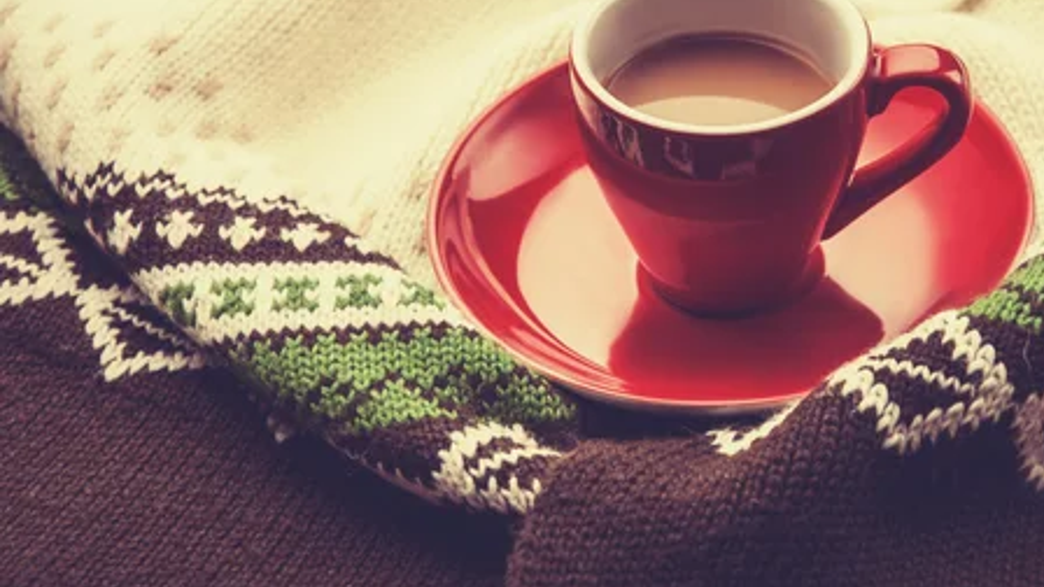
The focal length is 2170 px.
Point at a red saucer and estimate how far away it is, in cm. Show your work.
Pixel: (660, 350)
Edges: (436, 262), (1019, 252)
Apparent size = sqrt((1019 - 436)^2 + (262 - 252)^2) = 583 px
Actual size: about 13.9 cm
Distance from the camera = focal length * actual size / apparent size = 2170 * 13.9 / 583 = 51.7 cm
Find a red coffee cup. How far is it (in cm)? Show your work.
Pixel: (751, 171)
Edges: (593, 171), (970, 92)
Apparent size = sqrt((970 - 593)^2 + (171 - 92)^2) = 385 px
Actual size: about 8.7 cm
Distance from the camera = focal length * actual size / apparent size = 2170 * 8.7 / 385 = 49.0 cm
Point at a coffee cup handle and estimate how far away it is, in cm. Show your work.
Pixel: (921, 145)
Edges: (828, 238), (944, 50)
Apparent size = sqrt((944 - 828)^2 + (238 - 50)^2) = 221 px
Actual size: about 5.0 cm
Distance from the camera = focal length * actual size / apparent size = 2170 * 5.0 / 221 = 49.1 cm
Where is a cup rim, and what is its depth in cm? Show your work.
Pixel: (728, 129)
Edges: (569, 50), (872, 47)
Apparent size = sqrt((872 - 569)^2 + (50 - 47)^2) = 303 px
Actual size: about 6.8 cm
Distance from the camera = focal length * actual size / apparent size = 2170 * 6.8 / 303 = 48.7 cm
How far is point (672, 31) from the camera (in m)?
0.513
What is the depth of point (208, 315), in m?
0.491
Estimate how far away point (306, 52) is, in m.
0.583
